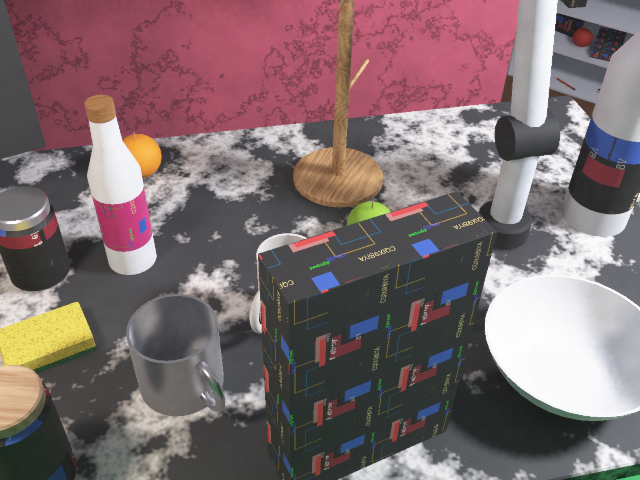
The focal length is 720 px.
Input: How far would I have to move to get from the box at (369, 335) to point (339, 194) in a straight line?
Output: 45.9 centimetres
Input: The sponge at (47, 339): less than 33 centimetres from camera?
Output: No
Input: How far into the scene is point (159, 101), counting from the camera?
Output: 134.9 centimetres
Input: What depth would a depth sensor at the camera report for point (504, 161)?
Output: 88.1 centimetres
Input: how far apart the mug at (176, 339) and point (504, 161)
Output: 44.7 centimetres
